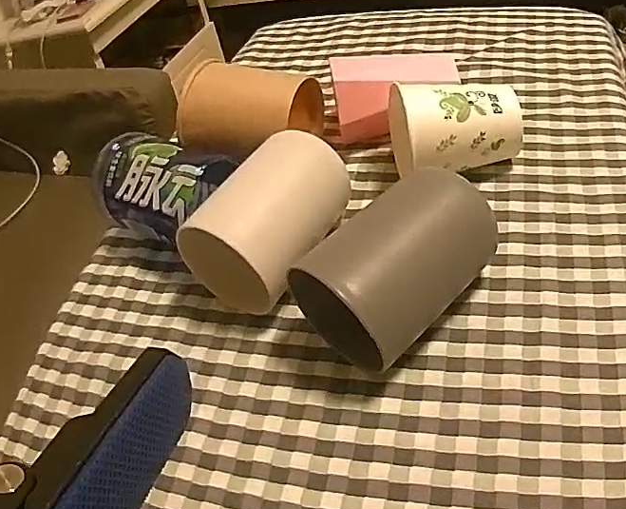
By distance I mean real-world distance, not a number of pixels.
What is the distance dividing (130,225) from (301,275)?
0.532 feet

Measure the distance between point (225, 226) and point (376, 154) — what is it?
0.546 ft

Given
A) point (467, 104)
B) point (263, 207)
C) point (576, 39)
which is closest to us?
point (263, 207)

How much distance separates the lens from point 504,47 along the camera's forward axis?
511 millimetres

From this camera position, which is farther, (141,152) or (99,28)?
(99,28)

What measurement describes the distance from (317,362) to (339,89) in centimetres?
20.4

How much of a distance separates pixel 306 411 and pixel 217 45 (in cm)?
135.9

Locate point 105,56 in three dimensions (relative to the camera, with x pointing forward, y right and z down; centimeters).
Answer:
(121.9, -48.6, -42.5)

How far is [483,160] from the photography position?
37.9cm

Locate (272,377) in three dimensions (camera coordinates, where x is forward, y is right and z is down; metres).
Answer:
(0.327, -0.024, 0.069)

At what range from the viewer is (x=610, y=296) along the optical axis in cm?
30.1

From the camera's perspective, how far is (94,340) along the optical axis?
37.6 cm

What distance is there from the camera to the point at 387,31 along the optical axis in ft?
1.916

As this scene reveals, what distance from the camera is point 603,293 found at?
0.304 metres

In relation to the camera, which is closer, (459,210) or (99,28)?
(459,210)

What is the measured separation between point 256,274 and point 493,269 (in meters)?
0.139

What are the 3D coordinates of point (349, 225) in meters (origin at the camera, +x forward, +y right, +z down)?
(0.300, 0.018, -0.015)

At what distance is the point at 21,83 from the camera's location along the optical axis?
3.009 ft

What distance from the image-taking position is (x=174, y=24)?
1.422 meters

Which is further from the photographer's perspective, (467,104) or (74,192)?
(74,192)

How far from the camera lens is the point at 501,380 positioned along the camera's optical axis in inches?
11.34

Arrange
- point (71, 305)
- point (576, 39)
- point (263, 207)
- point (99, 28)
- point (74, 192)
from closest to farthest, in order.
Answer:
1. point (263, 207)
2. point (71, 305)
3. point (576, 39)
4. point (74, 192)
5. point (99, 28)

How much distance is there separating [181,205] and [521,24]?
1.306ft
